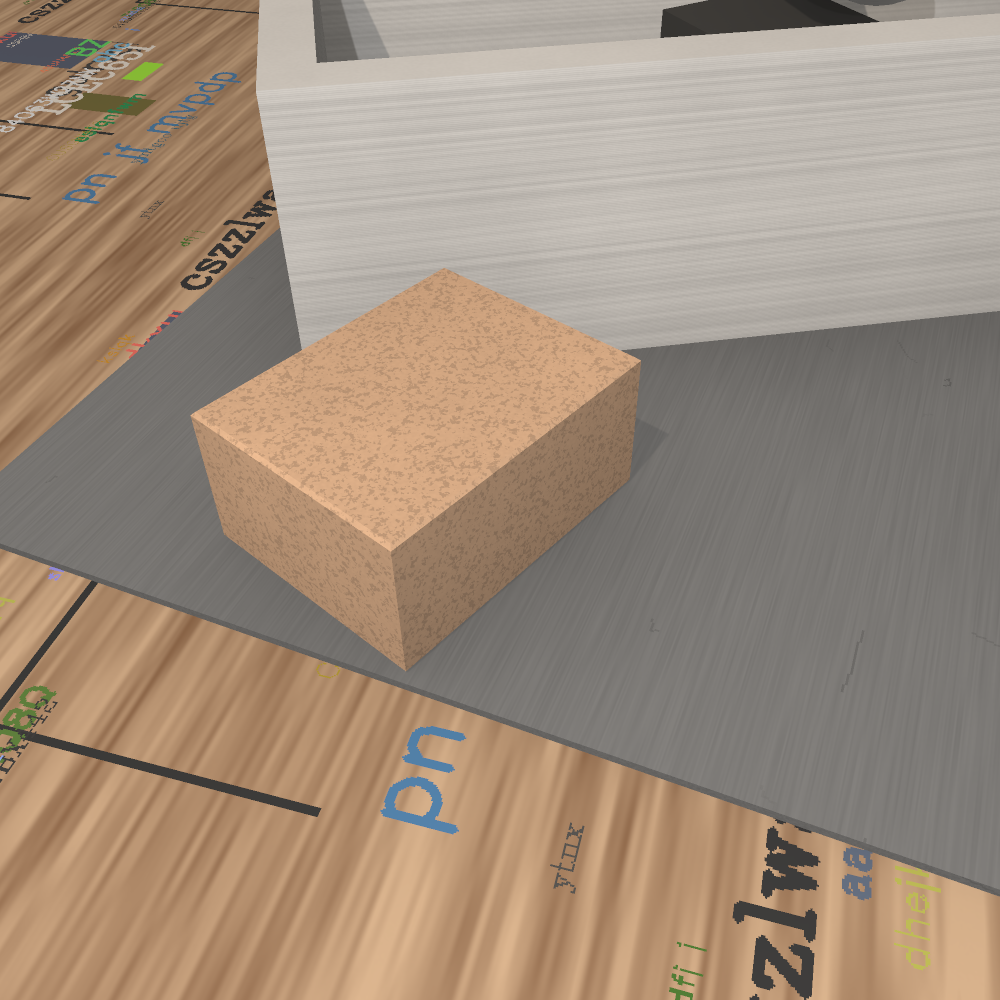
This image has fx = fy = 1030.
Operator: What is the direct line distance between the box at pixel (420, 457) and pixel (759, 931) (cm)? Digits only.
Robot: 10
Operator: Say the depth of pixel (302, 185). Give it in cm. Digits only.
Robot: 23
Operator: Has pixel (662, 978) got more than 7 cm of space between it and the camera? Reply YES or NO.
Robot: YES
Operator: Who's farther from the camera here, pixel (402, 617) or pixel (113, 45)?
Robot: pixel (113, 45)
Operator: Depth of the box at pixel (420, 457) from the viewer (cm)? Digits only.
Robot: 19
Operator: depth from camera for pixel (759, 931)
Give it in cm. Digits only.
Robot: 16
